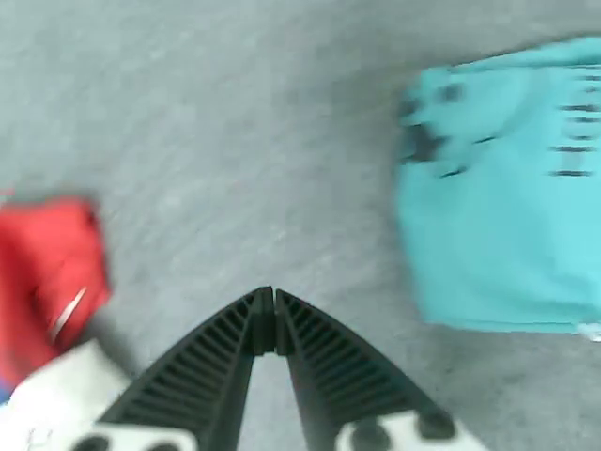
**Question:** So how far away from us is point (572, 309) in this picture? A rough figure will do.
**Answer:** 24 cm.

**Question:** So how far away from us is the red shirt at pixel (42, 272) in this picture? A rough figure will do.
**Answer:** 26 cm.

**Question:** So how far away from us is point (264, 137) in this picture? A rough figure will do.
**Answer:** 27 cm.

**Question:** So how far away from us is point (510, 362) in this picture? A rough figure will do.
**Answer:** 26 cm.

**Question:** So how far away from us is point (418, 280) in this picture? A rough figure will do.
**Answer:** 26 cm.

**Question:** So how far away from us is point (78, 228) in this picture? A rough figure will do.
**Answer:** 26 cm.

